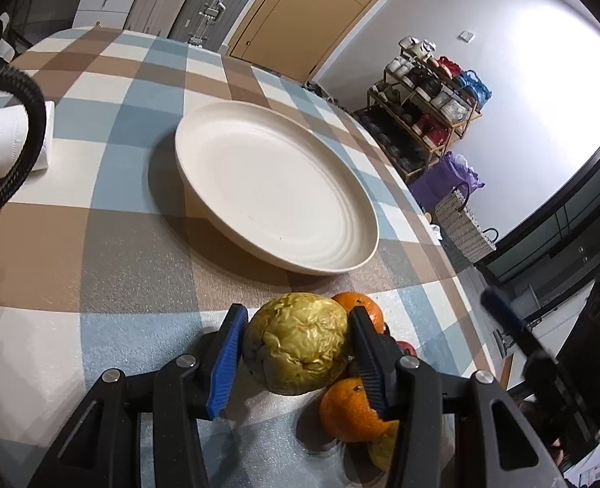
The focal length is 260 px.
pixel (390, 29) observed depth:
197.1 centimetres.
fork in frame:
No.
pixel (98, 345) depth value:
9.7 centimetres.
